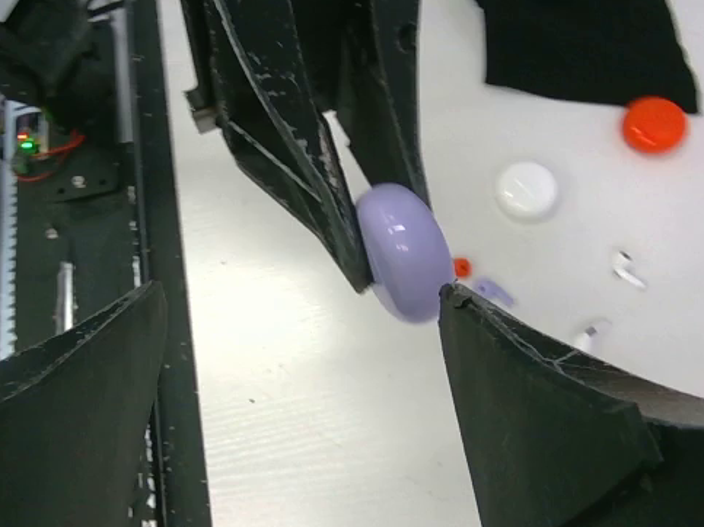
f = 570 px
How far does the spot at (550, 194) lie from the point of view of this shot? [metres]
About 0.461 metres from the camera.
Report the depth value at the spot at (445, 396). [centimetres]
43.7 centimetres.
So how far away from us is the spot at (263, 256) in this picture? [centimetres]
It's about 47.9 centimetres away.
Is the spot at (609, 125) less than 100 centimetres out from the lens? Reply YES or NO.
YES.
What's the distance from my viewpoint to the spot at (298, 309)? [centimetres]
The depth is 46.4 centimetres.
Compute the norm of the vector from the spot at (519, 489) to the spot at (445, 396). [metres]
About 0.345 metres, straight-line.
